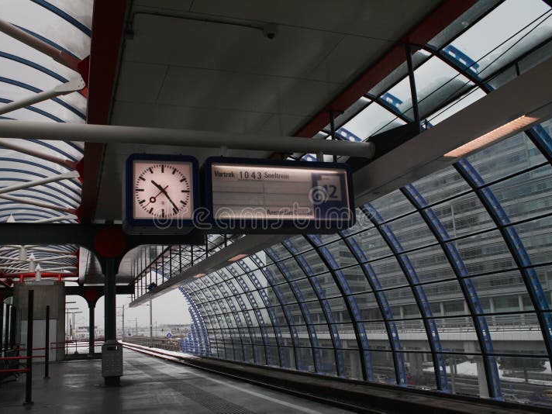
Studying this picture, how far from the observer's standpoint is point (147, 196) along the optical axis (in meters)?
7.24

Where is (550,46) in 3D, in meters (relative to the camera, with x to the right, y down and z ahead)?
(4.71, -2.76, 9.76)

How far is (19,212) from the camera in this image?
2483cm

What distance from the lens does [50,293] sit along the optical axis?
3531 centimetres

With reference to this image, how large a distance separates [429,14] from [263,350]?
87.7 ft

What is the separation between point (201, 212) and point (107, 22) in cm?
260

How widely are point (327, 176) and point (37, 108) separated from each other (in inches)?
317

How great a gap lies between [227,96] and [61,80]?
3.56 meters

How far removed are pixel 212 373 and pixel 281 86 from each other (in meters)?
16.7

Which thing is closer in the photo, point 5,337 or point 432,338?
point 432,338

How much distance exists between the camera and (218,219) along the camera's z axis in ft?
24.2

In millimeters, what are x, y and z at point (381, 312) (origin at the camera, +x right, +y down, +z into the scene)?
(3395, 3396, 18289)

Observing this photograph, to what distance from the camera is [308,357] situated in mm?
26581

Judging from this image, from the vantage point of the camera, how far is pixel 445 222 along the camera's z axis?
15.2 meters

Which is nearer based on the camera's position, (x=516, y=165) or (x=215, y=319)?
(x=516, y=165)

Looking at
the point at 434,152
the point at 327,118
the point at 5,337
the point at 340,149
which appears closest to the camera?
the point at 434,152

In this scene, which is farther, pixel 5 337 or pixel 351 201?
pixel 5 337

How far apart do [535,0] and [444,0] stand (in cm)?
226

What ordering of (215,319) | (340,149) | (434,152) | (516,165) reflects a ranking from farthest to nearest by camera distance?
(215,319)
(516,165)
(340,149)
(434,152)

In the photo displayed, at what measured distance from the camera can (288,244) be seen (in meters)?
22.4

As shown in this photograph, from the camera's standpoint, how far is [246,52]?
27.8ft

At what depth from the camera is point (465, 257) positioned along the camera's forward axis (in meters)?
16.6

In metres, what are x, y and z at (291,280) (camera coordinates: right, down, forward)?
(0.66, 3.21, 24.73)
